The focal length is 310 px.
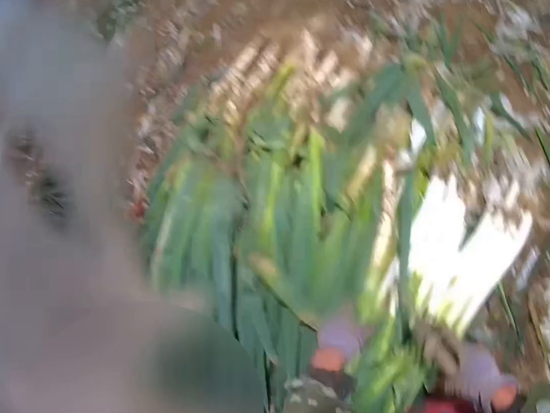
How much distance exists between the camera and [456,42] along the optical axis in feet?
3.574

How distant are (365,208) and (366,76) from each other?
35.2 cm

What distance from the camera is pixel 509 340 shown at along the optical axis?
888 millimetres

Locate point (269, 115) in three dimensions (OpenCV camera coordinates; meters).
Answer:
(-0.018, -0.193, 0.642)

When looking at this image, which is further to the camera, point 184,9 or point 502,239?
point 184,9

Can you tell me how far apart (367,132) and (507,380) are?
1.922 ft

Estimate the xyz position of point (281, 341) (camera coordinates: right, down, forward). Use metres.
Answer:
(0.004, 0.269, 0.584)

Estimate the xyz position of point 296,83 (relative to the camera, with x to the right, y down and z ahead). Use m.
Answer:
(0.037, -0.273, 0.649)

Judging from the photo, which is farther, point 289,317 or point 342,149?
point 342,149

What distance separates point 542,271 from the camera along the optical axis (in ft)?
2.981

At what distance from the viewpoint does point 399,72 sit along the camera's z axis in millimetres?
724

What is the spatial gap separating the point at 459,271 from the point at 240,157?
0.518 meters

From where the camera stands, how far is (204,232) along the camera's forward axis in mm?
571

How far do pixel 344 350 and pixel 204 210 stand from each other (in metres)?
0.348

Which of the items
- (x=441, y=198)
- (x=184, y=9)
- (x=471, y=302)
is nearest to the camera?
(x=471, y=302)

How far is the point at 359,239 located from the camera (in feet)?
2.023

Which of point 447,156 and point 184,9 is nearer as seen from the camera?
point 447,156

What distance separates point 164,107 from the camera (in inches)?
59.39

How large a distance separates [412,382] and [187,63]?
1658mm

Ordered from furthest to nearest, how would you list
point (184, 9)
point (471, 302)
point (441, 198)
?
point (184, 9), point (441, 198), point (471, 302)

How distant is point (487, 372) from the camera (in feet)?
1.116

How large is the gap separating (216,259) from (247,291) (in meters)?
0.087

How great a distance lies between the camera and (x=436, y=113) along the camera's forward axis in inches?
25.50
